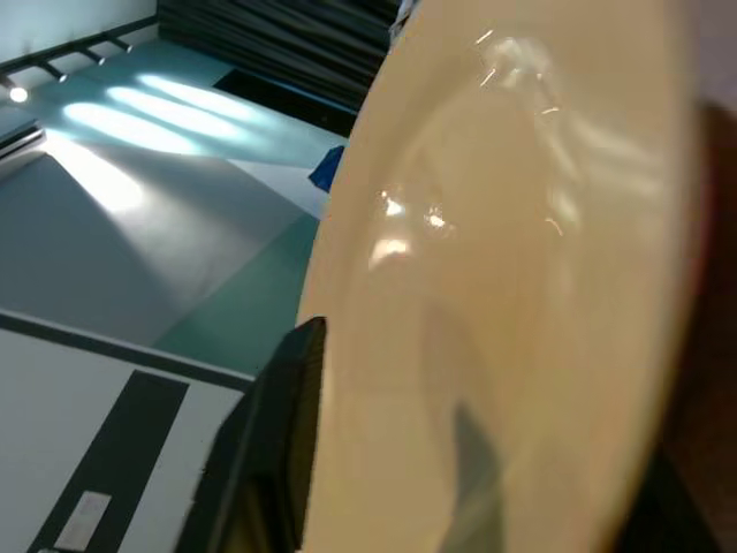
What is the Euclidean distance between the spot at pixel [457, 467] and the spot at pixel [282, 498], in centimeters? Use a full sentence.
Taking depth into account, the spot at pixel [457, 467] and the spot at pixel [282, 498] are 7.2 centimeters apart.
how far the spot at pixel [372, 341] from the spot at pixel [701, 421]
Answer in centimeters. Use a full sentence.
The spot at pixel [372, 341] and the spot at pixel [701, 421] are 11.0 centimeters apart.
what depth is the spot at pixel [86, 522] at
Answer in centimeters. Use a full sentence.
The spot at pixel [86, 522] sits 119.1 centimeters from the camera.
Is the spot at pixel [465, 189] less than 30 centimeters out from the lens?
yes
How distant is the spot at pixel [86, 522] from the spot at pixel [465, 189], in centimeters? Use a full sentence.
In the real scene, the spot at pixel [465, 189] and the spot at pixel [86, 522] are separated by 145.0 centimeters, point to point.
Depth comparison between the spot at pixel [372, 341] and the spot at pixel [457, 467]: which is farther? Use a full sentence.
Comparing the spot at pixel [457, 467] and the spot at pixel [372, 341], the more distant object is the spot at pixel [372, 341].
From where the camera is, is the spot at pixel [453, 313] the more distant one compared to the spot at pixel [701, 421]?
yes
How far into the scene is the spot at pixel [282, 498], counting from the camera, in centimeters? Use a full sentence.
The distance from the camera to the spot at pixel [282, 498] is 6.8 centimeters.
